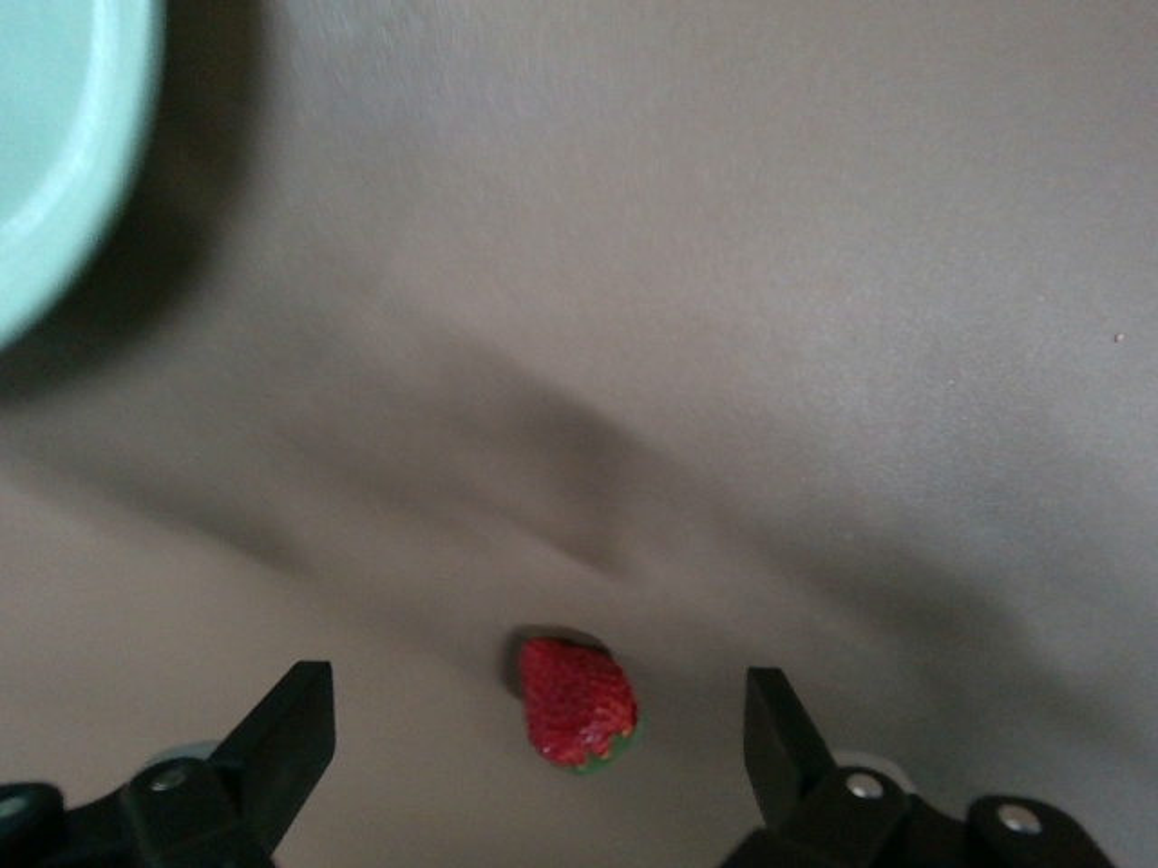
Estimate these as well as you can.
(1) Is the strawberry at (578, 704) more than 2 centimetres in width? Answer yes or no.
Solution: Yes.
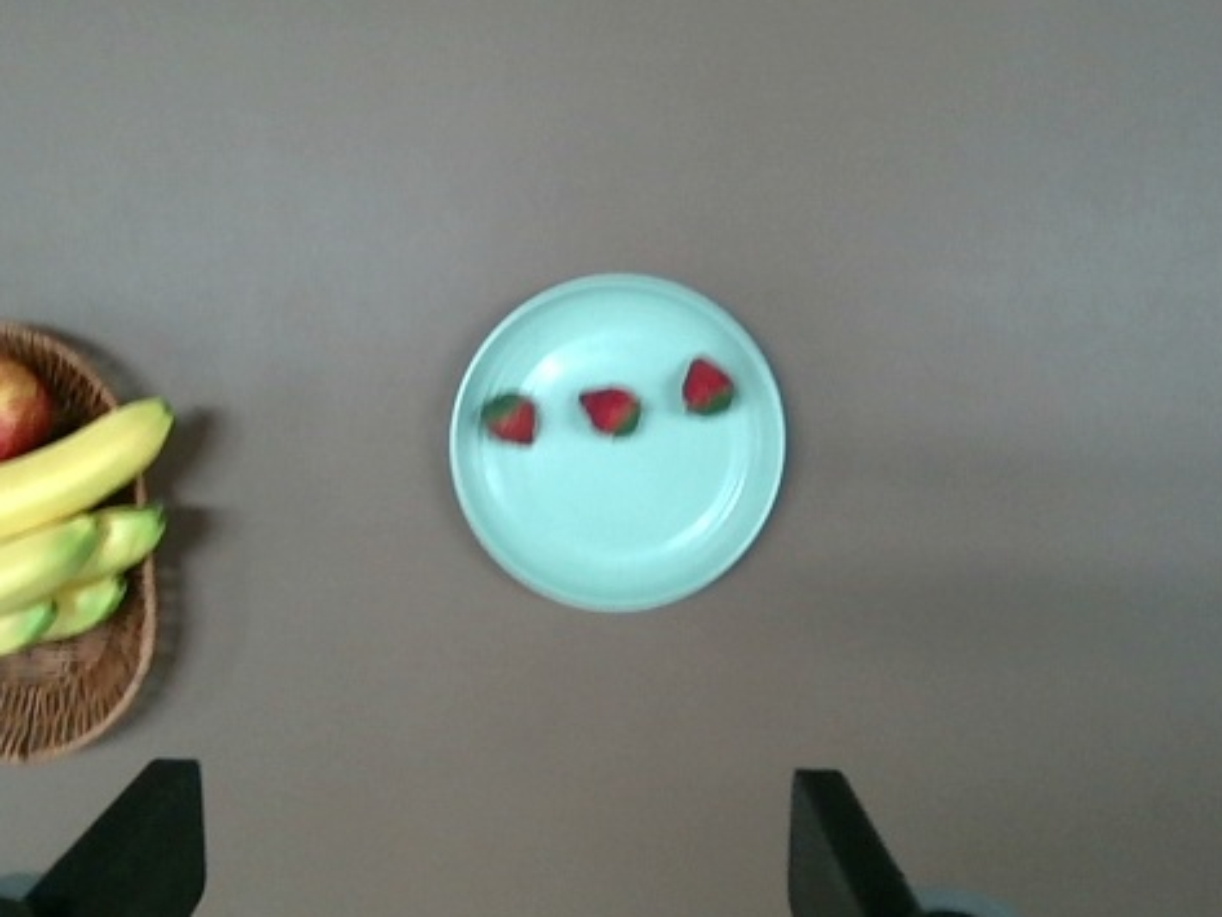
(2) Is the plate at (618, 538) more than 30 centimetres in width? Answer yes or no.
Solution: No.
